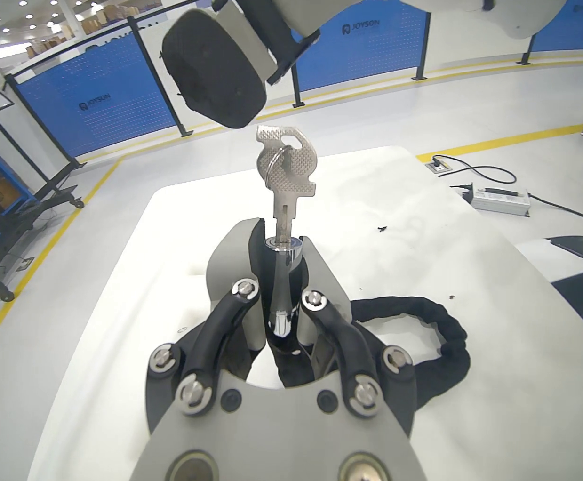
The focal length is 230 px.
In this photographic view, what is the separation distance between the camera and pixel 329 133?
2014 mm

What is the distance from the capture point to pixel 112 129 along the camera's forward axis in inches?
96.89

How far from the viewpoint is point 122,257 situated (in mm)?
375

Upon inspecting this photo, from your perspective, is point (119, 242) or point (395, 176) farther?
point (119, 242)

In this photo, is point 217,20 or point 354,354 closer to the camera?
point 354,354

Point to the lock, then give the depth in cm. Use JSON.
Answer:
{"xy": [286, 256], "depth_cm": 9.9}

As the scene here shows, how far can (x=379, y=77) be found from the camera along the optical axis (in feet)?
8.29

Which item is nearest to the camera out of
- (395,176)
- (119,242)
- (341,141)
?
(395,176)

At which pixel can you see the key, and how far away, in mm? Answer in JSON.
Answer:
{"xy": [288, 172], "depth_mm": 106}

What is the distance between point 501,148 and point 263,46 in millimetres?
1954

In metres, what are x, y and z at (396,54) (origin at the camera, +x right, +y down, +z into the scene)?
(1.133, -1.994, 2.346)

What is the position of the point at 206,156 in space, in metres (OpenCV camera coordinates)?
(-0.817, -0.802, 2.116)

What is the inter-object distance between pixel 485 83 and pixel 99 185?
4066 mm

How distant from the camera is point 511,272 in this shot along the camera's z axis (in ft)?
0.88

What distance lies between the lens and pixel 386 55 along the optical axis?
2337 mm

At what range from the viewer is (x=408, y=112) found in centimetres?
202.0

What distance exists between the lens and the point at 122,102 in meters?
2.29

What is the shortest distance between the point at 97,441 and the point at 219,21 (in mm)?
320

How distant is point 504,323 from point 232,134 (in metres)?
2.64
